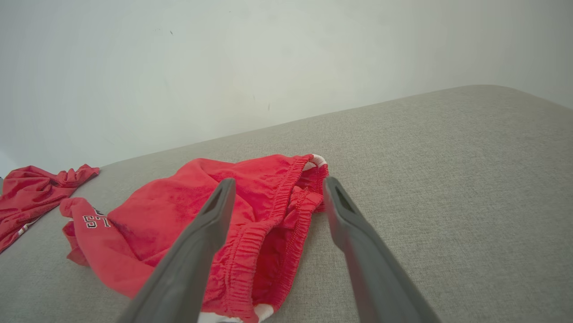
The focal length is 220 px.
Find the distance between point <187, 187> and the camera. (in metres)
0.235

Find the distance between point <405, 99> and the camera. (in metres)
0.462

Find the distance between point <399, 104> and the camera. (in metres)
0.456

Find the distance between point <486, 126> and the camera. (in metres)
0.299

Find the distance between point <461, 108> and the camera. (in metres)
0.364

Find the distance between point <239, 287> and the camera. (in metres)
0.131

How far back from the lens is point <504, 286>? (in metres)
0.141

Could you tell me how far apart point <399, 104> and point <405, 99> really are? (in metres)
0.021

